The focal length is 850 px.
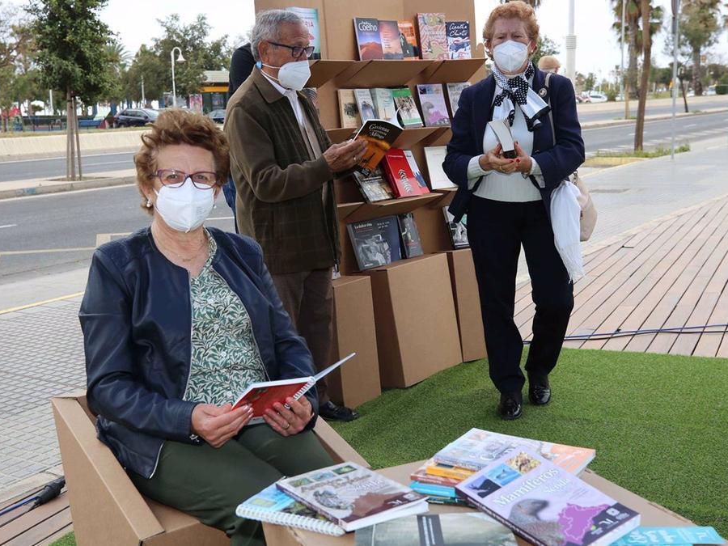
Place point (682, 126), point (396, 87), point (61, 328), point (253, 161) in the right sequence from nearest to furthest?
point (253, 161) → point (396, 87) → point (61, 328) → point (682, 126)

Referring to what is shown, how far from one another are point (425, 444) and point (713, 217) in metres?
7.91

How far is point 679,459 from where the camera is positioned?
378cm

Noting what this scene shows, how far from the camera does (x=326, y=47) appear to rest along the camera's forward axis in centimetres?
446

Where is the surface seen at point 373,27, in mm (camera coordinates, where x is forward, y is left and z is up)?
(4686, -50, 1346)

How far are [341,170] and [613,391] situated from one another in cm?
204

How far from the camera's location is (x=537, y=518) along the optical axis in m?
1.89

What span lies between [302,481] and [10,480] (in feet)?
7.44

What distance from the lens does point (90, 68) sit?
1712cm

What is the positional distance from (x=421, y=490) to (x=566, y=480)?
35 centimetres

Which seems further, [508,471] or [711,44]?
[711,44]

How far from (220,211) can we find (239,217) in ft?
32.8

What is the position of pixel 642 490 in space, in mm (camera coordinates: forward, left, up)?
(3498, -1125, -880)

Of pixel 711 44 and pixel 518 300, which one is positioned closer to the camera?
pixel 518 300

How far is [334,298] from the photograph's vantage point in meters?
4.44

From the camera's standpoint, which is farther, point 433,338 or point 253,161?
point 433,338

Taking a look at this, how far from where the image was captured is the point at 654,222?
10572 millimetres

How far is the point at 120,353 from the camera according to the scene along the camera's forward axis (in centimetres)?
244

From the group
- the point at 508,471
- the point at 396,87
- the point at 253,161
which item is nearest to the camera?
the point at 508,471

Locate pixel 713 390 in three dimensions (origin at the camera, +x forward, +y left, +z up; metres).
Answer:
(4.65, -1.87, -0.63)

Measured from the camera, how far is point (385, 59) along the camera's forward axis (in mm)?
4701

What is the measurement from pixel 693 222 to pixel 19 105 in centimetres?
5829

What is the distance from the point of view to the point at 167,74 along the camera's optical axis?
59.9m
